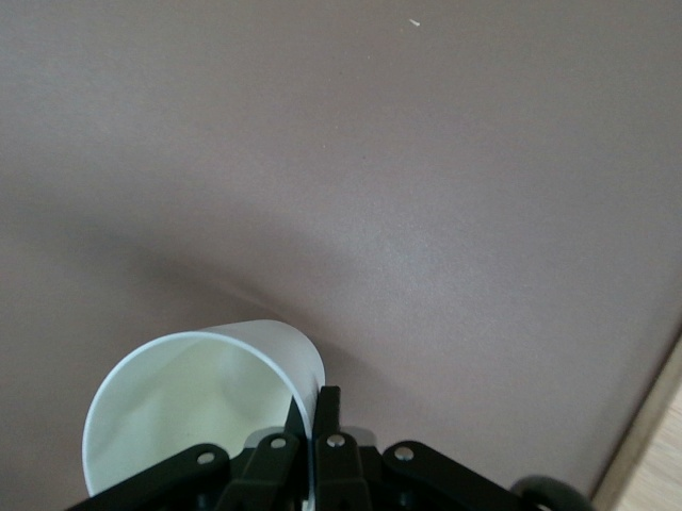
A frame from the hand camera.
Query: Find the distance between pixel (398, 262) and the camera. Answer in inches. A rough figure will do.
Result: 9
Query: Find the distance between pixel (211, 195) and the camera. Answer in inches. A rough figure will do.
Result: 9
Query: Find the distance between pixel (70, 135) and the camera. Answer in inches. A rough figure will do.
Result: 9
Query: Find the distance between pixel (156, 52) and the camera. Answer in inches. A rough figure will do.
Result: 9
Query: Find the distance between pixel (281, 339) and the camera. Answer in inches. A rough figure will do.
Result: 7
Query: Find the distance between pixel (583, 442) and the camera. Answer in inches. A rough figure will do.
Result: 9
